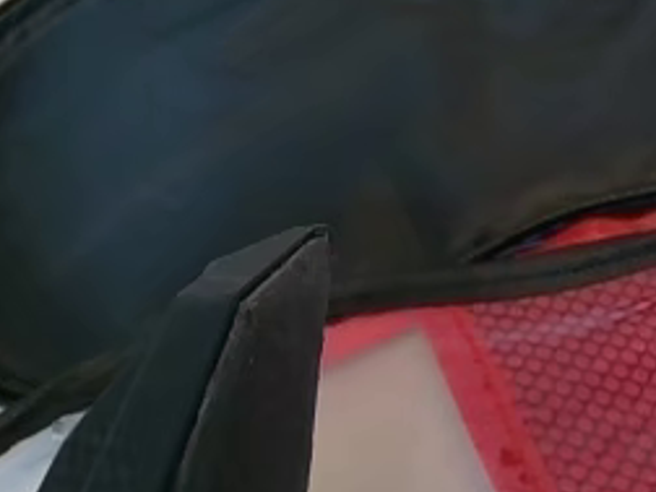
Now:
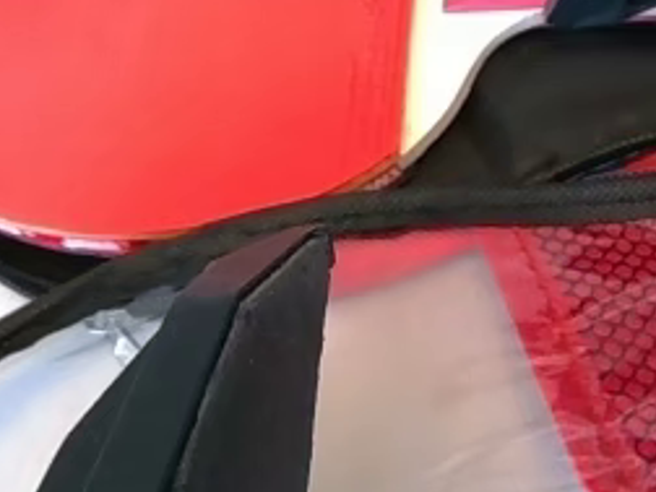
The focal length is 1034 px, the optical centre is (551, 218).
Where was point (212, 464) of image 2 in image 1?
on the gripper
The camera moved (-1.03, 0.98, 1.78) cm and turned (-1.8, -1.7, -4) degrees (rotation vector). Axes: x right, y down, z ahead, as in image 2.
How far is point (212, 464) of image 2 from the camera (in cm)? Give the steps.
Same point in image 1: it moves with the camera, so can't triangulate
Depth ≈ 8.5 cm
